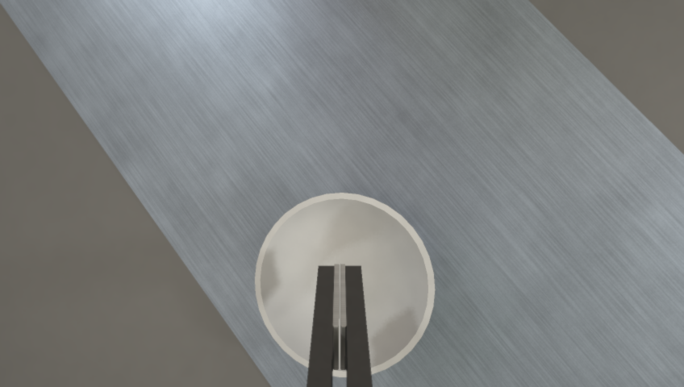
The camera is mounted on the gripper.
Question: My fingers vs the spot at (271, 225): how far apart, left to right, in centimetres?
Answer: left: 4 centimetres

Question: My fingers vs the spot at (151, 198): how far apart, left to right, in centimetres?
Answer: left: 12 centimetres

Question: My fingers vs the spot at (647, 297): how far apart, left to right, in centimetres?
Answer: right: 15 centimetres

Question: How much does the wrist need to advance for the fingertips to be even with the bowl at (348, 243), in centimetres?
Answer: 4 centimetres

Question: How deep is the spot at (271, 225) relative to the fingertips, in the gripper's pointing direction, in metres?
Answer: 0.06 metres

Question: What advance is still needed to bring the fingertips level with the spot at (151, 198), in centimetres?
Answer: 8 centimetres

